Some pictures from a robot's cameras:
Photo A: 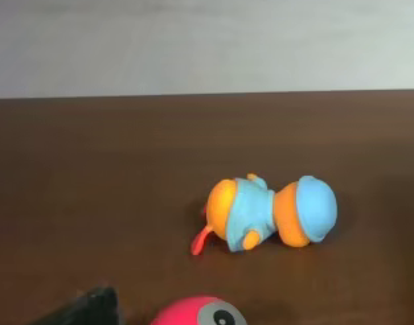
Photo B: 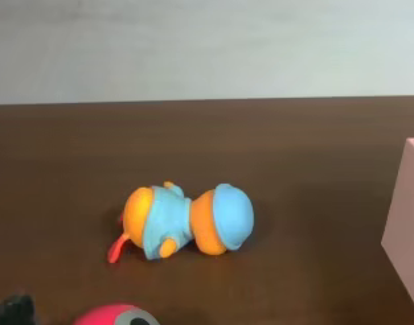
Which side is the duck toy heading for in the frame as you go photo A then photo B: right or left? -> left
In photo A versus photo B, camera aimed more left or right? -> left
